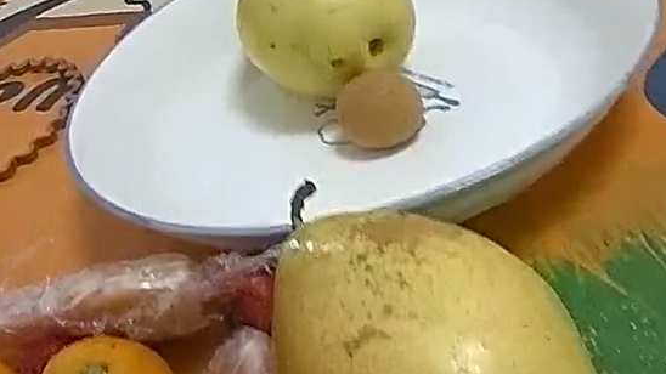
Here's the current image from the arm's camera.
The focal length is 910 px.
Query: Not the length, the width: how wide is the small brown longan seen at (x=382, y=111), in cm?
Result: 2.7 cm
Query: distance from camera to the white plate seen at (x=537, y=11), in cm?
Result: 33.5 cm
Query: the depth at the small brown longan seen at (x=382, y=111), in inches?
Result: 11.6 in
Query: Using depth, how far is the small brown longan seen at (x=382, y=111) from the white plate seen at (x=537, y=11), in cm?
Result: 8.1 cm
